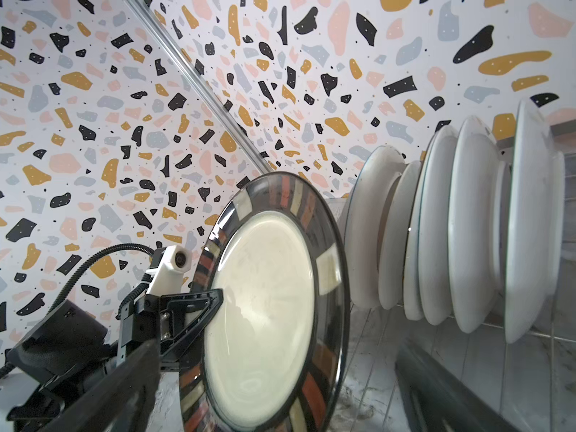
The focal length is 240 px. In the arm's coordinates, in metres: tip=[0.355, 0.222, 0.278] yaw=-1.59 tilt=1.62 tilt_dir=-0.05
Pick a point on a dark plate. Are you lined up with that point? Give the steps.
Dark plate: pixel (280, 192)
Going straight down, the gripper lands at: (337, 419)
Offset right in the image ~ 0.011 m (measured in the arm's xy plane; from this camera angle, the point appears left of the landing spot)
Offset up in the image ~ 0.141 m
Image right, in the arm's axes = (cos(yaw), sin(yaw)) = (cos(-1.59), sin(-1.59)) = (-0.019, -1.000)
Image up, in the arm's axes = (-sin(yaw), cos(yaw)) = (1.000, -0.019)
Move = offset right * image right + offset up * image up = 0.011 * (-0.019, -1.000) + 0.141 * (1.000, -0.019) = (0.141, -0.014) m
New position = tip + move = (0.355, 0.222) + (0.141, -0.014) = (0.496, 0.208) m
Distance to move = sqrt(0.141**2 + (-0.014)**2) = 0.142 m
Lined up (within 0.02 m)? 0.142 >= 0.02, so no
